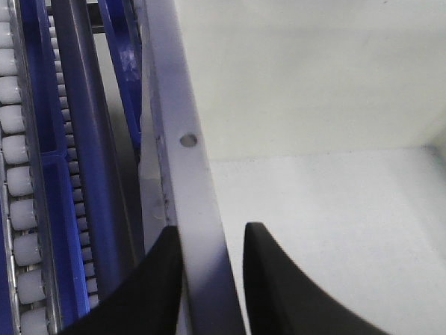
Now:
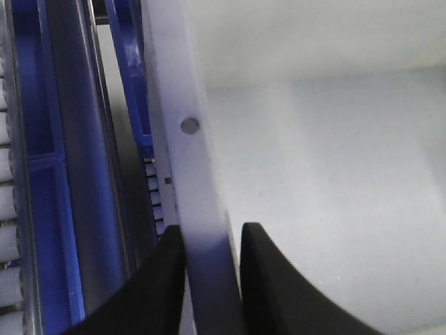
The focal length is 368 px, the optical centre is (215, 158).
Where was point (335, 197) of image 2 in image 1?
[303, 168]
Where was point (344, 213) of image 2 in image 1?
[311, 182]
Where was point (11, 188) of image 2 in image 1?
[28, 167]
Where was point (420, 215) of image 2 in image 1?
[375, 183]
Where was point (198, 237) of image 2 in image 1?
moved
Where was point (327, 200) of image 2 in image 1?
[296, 171]
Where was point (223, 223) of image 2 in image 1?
moved
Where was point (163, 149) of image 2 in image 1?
moved
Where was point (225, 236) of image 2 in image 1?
moved
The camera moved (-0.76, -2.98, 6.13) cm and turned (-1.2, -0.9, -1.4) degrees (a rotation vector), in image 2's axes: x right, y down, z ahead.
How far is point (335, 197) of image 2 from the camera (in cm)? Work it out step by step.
In image 1: (303, 168)
Lens distortion: small
Corrected for the turn = (303, 168) rotated by (1.2, 0.9, 1.4) degrees = (309, 163)
Shift in y = 163 - 197 = -34 px
Pixels from centre = 163 - 158 = 5 px
Depth = (focal length × move down - pixels from centre × move ahead) / shift = (368 × (-2.98) - 5 × 6.13) / (-34) = (-1096.64 - 30.65) / (-34) = -1127.29 / (-34) = 33.2 cm
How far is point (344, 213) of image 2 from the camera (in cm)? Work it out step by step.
In image 1: (311, 182)
Lens distortion: small
Corrected for the turn = (311, 182) rotated by (1.2, 0.9, 1.4) degrees = (317, 177)
Shift in y = 177 - 213 = -36 px
Pixels from centre = 177 - 158 = 19 px
Depth = (focal length × move down - pixels from centre × move ahead) / shift = (368 × (-2.98) - 19 × 6.13) / (-36) = (-1096.64 - 116.47) / (-36) = -1213.11 / (-36) = 33.7 cm
